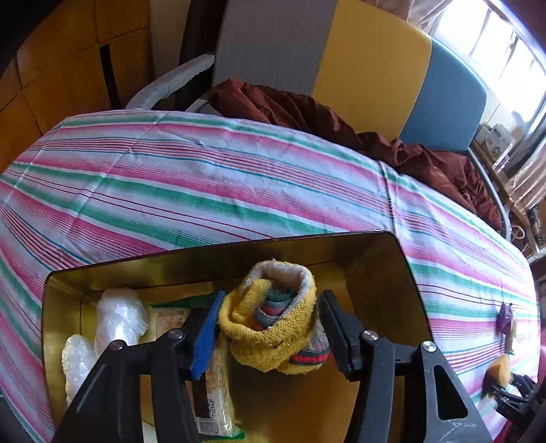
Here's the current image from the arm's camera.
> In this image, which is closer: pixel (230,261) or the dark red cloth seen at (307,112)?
Pixel (230,261)
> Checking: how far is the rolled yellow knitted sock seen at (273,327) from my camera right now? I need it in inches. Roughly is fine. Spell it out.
Four inches
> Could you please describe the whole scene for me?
A black gripper is positioned around a rolled yellow knitted bundle above an open gold-brown box, which also holds a packet and some clear plastic. The box rests on a surface covered with pink, green and white striped fabric. Behind it are a dark red cloth and grey, yellow and blue panels.
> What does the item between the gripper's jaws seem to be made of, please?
It seems to be made of soft knitted fabric.
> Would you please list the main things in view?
I can see a black gripper, a rolled yellow sock, an open gold-brown box, a packet, clear plastic, striped fabric and a dark red cloth.
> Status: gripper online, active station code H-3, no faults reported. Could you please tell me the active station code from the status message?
It is H-3.
